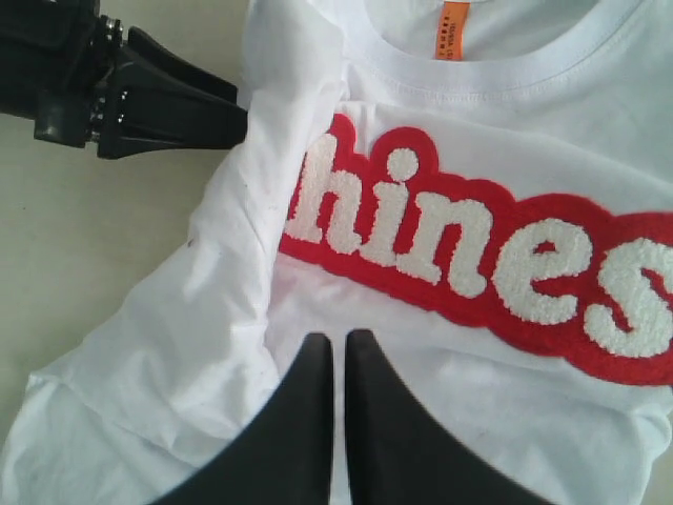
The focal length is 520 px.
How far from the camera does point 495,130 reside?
248 millimetres

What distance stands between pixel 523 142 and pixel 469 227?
0.046 meters

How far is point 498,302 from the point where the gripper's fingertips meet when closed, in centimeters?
13.6

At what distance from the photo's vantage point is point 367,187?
10.93 inches

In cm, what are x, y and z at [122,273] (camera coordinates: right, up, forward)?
(-14.0, -3.1, 34.7)

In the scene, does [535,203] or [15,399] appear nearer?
[535,203]

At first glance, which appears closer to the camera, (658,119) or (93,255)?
(658,119)

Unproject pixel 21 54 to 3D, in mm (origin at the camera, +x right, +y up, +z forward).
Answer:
(-127, 71, 213)

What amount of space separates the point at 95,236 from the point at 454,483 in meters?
0.350

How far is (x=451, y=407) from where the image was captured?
9.62 inches

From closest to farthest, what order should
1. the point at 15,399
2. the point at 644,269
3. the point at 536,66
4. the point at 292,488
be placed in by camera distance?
the point at 292,488
the point at 644,269
the point at 536,66
the point at 15,399

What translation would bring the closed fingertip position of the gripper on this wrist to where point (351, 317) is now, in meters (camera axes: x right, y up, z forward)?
(0.008, -0.014, 0.153)

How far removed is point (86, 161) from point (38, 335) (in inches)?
4.96

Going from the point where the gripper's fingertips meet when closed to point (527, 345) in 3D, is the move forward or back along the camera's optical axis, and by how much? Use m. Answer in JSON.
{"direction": "forward", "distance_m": 0.108}

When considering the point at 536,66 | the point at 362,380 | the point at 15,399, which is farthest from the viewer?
the point at 15,399

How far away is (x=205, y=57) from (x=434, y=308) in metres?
0.241

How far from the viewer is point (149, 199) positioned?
0.354 m

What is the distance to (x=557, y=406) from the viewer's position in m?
0.225

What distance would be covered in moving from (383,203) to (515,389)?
0.356 ft

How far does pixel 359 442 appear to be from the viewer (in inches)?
3.08

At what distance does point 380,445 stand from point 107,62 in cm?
21.8

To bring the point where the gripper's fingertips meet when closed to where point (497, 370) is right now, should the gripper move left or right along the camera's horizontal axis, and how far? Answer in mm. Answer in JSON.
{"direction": "right", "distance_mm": 73}

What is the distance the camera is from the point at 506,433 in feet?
0.765

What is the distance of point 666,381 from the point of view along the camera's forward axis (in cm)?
20.4

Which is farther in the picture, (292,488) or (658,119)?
(658,119)

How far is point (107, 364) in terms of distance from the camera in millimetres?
322

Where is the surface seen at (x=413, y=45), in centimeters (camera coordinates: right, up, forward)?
(4.7, 10.5, 30.1)
